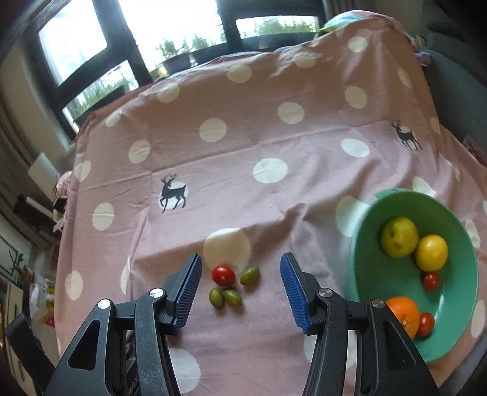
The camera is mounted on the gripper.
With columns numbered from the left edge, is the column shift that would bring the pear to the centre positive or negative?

negative

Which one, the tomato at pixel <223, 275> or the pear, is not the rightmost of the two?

the tomato

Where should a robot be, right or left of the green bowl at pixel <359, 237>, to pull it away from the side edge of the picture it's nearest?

left

